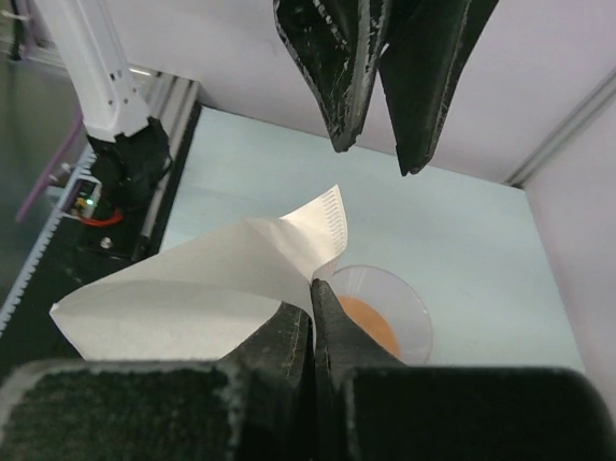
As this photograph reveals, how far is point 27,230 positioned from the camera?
21.88 inches

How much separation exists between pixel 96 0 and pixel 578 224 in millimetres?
821

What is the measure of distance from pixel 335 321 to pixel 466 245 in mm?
721

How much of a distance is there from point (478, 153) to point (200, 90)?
1.963 ft

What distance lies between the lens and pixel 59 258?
541 mm

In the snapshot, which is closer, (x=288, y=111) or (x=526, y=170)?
(x=288, y=111)

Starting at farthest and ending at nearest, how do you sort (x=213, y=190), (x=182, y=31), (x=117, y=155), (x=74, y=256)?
1. (x=182, y=31)
2. (x=213, y=190)
3. (x=74, y=256)
4. (x=117, y=155)

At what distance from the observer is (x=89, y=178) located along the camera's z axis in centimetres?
62.7

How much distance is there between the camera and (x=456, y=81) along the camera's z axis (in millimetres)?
174

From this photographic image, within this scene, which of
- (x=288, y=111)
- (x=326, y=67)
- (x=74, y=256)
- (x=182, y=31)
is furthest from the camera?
(x=288, y=111)

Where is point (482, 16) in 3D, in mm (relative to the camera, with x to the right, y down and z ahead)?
(73, -89, 175)

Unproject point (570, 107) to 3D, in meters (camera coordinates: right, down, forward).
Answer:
(0.511, -0.239, 0.810)

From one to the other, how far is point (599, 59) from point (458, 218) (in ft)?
1.196

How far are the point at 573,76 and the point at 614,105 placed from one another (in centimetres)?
9.0

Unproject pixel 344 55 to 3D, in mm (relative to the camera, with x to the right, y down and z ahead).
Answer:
(14, -68, 163)

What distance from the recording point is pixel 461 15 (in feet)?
0.555

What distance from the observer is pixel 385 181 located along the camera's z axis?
80.6 cm

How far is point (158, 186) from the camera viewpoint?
2.109 feet

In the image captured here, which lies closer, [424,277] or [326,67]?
[326,67]

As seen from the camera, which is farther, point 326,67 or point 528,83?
point 528,83

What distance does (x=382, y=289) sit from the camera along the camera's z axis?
1.420ft

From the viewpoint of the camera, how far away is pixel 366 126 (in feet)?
2.862

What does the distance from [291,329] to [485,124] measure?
0.871 meters
